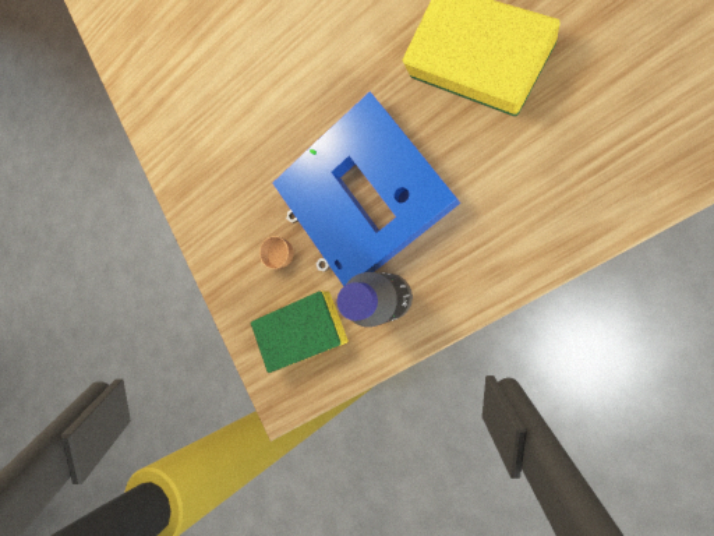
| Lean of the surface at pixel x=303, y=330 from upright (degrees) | 90 |
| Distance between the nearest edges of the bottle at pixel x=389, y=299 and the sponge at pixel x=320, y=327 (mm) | 35 |
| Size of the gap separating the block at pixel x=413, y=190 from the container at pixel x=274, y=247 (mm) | 29 |
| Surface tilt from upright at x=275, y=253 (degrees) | 88 |
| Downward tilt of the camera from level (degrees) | 70 |
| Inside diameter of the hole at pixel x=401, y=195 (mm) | 15 |
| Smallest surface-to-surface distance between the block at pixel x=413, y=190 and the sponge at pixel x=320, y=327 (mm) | 24 |
